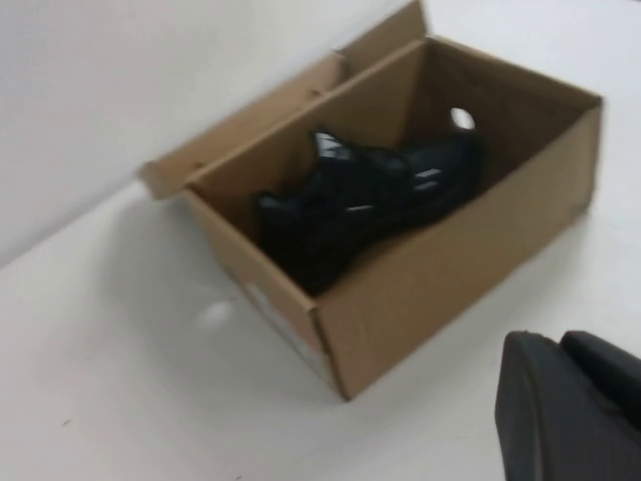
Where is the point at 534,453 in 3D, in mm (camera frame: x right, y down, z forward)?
(28, 26, 80)

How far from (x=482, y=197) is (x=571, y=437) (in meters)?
0.399

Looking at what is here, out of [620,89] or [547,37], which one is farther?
[547,37]

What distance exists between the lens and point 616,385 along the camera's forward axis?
0.089 metres

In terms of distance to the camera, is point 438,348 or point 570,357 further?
point 438,348

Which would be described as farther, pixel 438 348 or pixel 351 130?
pixel 351 130

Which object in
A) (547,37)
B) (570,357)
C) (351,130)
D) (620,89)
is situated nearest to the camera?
(570,357)

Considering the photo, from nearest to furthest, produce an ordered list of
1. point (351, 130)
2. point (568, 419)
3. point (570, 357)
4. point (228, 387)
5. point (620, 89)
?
point (568, 419)
point (570, 357)
point (228, 387)
point (351, 130)
point (620, 89)

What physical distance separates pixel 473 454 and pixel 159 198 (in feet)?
1.471

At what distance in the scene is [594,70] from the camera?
74.2 centimetres

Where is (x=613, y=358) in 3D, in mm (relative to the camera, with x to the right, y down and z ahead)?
(47, 17, 98)

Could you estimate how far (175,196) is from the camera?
0.758 m

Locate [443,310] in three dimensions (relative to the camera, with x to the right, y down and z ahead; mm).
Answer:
(107, 47, 514)

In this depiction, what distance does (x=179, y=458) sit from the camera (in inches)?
20.02

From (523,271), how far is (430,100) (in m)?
0.217

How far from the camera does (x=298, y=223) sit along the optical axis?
550mm

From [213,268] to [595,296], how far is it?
374mm

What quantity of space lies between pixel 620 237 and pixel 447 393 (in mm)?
225

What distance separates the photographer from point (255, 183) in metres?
0.595

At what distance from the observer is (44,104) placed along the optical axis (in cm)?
67.3

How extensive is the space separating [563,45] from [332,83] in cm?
30.2

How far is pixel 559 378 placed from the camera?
0.295ft

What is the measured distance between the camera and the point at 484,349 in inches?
20.23
